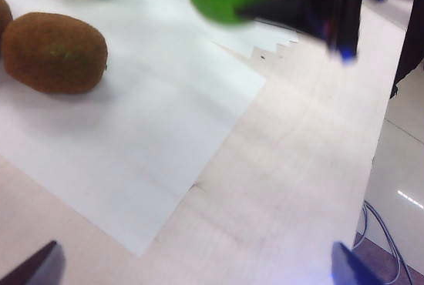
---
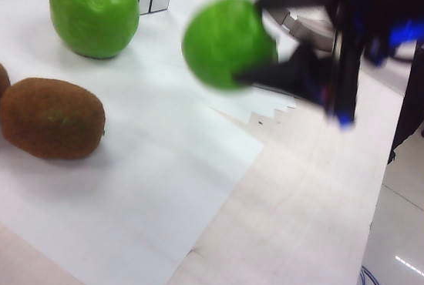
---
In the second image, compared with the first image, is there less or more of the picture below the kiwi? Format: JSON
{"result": "less"}

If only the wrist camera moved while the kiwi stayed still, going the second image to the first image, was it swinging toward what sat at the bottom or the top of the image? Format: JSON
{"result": "the bottom"}

